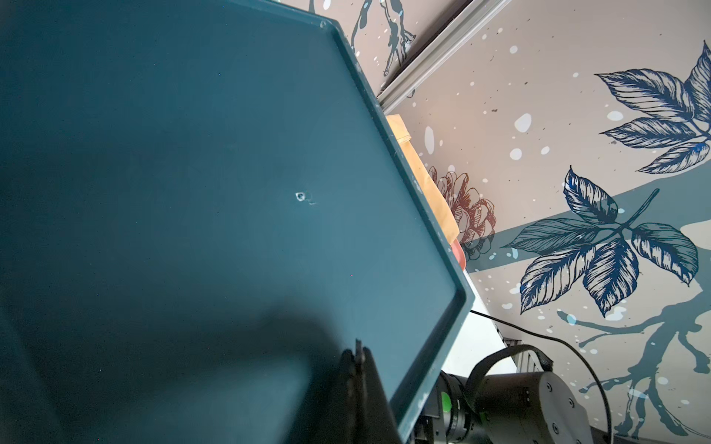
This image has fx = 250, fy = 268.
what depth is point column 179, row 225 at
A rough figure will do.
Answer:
About 8cm from the camera.
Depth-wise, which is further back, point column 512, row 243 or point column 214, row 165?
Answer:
Point column 512, row 243 is deeper.
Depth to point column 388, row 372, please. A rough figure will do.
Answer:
I'd say 11cm.
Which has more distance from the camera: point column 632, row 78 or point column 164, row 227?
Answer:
It's point column 632, row 78.
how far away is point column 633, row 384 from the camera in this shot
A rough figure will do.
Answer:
Estimated at 58cm.
